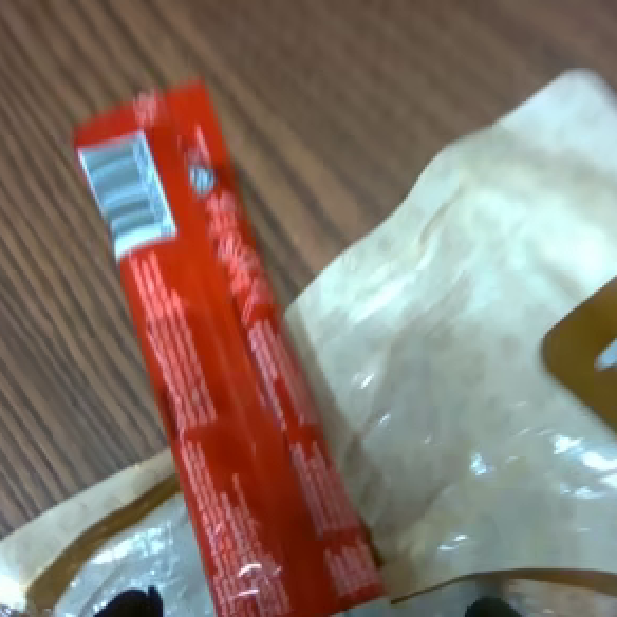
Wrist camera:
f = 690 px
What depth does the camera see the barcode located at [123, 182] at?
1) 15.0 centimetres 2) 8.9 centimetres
1)
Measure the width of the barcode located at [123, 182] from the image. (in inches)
0.5 inches
